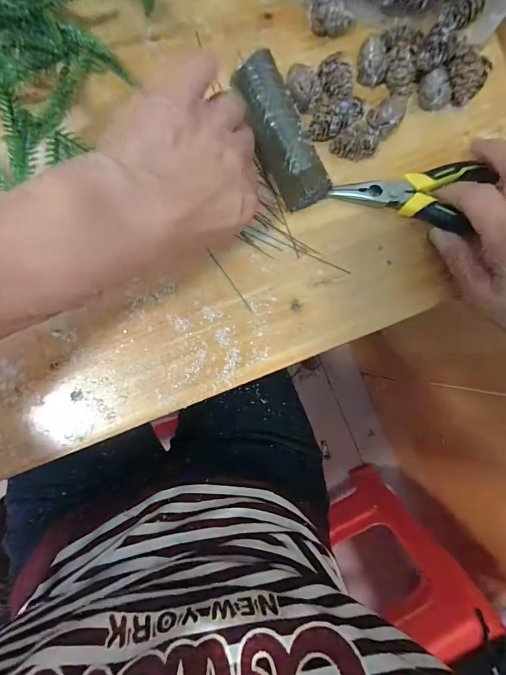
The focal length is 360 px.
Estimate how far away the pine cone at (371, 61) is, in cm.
27.4
